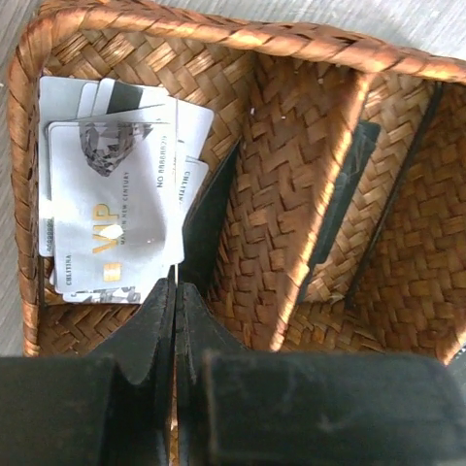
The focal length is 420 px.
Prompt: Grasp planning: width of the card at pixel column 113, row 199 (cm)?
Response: About 5.5 cm.

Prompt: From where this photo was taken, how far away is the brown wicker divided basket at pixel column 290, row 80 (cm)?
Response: I'd say 15.5 cm.

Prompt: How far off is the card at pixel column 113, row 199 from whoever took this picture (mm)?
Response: It's about 193 mm away.

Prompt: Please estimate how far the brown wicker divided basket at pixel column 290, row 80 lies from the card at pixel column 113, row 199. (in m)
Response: 0.091 m or so.

